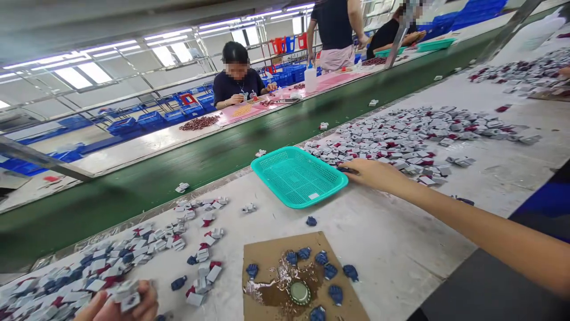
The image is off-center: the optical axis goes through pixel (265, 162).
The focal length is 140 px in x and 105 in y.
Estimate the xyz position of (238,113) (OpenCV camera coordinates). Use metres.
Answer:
(-0.175, -0.423, 0.908)

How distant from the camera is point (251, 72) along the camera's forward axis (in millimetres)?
996

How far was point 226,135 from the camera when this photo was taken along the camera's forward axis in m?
0.73

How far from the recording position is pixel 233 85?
106.2 centimetres

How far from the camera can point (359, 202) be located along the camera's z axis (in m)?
0.30

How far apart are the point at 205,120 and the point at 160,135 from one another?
0.34 metres

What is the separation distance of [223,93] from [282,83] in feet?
10.91

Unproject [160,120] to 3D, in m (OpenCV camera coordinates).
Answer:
(-2.624, -1.397, 3.542)

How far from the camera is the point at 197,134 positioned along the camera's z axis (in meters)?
0.78

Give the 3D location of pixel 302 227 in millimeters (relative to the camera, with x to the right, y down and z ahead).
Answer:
(75, 171, 282)

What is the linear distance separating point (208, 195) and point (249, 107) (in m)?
0.85

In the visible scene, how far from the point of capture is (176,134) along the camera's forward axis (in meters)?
0.87

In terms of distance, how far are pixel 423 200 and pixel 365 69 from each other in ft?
4.75

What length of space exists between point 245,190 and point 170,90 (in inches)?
242.08

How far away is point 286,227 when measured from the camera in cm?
28.9

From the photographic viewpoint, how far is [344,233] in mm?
259

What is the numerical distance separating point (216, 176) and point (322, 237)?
0.37 meters

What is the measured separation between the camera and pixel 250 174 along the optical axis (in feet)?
1.42
